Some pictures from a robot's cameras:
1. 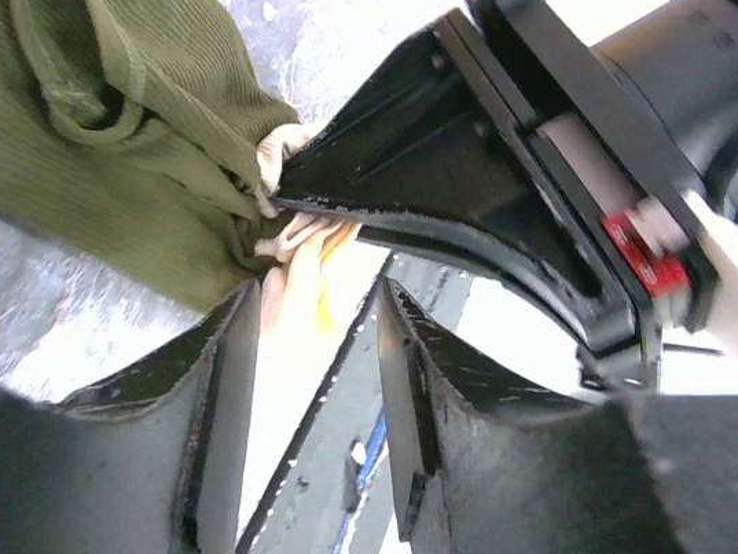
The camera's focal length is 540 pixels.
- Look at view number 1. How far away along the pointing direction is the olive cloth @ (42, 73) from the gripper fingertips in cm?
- 3.2 centimetres.
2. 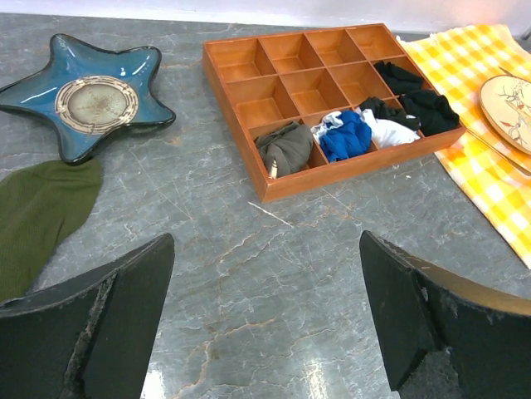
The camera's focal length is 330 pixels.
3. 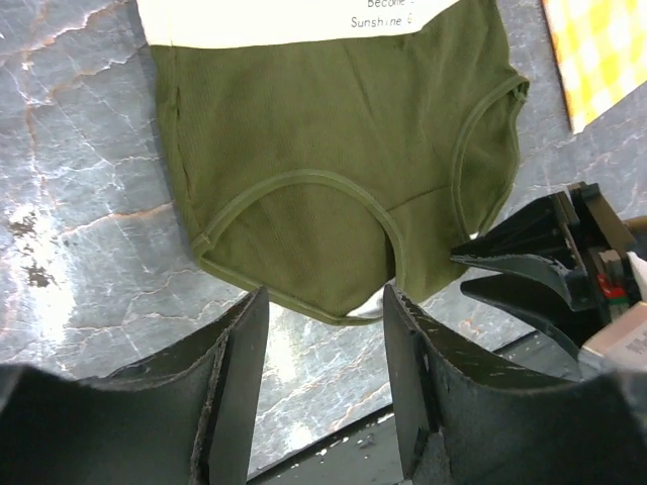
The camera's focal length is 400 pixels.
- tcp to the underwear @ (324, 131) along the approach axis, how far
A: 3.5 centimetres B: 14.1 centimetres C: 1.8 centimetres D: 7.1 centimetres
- B: 14.1 centimetres
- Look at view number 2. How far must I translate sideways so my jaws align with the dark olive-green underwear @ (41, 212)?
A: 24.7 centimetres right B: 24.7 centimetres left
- B: 24.7 centimetres left
